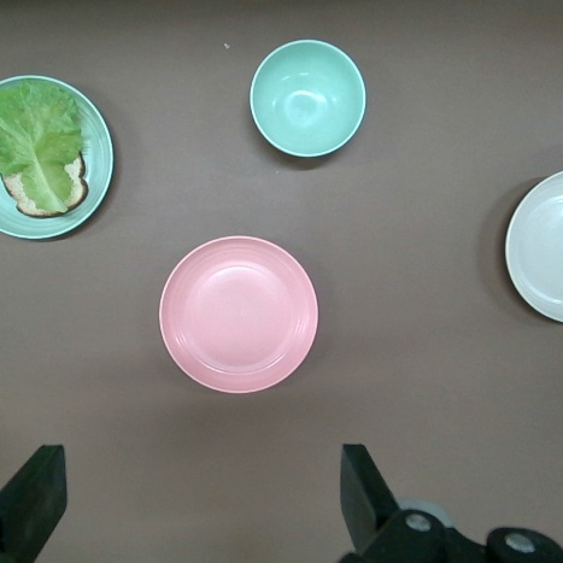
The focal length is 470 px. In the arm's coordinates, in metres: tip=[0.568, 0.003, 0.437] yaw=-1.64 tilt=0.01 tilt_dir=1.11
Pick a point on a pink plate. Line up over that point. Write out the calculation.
Pink plate: pixel (239, 309)
Spot straight below the gripper: (229, 298)
Error right in the picture: about 0.012 m
Error up in the picture: about -0.014 m
Picture right, in the arm's axes = (cos(yaw), sin(yaw)) = (cos(-1.64), sin(-1.64)) = (-0.069, -0.998)
Picture up, in the arm's axes = (-sin(yaw), cos(yaw)) = (0.998, -0.069)
Move = error right * picture right + error up * picture up = 0.012 * (-0.069, -0.998) + (-0.014) * (0.998, -0.069) = (-0.015, -0.011) m
Target = tip + move = (0.568, 0.003) + (-0.015, -0.011) = (0.553, -0.008) m
Length of the move = sqrt((-0.015)^2 + (-0.011)^2) = 0.019 m
Lined up to begin with (within 0.02 m)? 0.019 < 0.02, so yes
